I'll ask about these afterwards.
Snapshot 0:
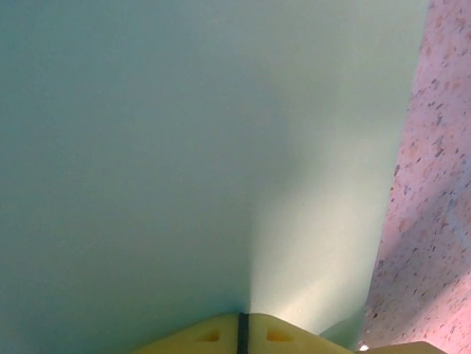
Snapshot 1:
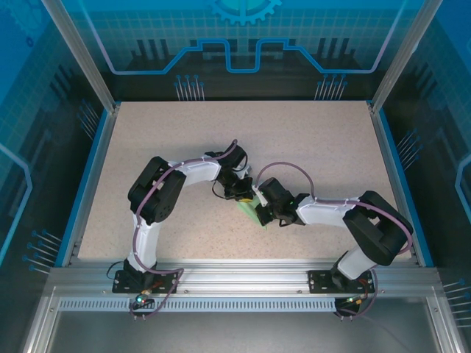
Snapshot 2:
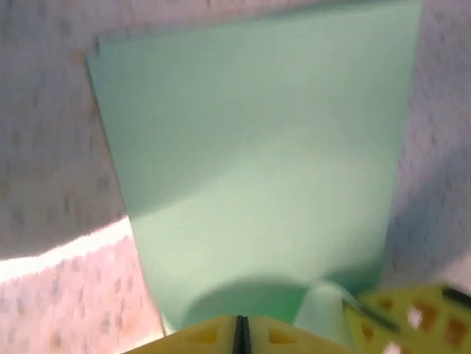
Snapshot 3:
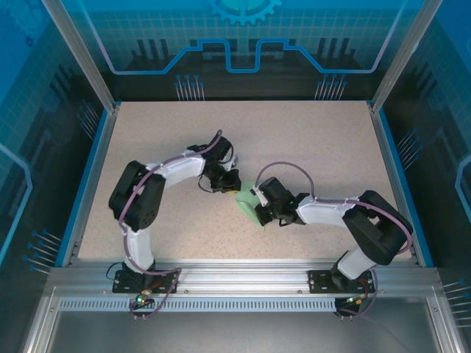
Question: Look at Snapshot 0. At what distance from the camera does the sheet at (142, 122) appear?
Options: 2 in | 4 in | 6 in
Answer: 2 in

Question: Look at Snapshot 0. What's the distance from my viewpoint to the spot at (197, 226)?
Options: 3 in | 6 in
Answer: 3 in

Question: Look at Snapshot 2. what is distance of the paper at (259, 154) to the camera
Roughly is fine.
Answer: 5 in

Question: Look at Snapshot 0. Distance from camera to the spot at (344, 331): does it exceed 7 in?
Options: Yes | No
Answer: No

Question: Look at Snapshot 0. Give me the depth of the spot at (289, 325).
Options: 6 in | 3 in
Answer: 3 in

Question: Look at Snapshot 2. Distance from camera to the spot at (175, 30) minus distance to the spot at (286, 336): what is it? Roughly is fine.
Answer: 1 in

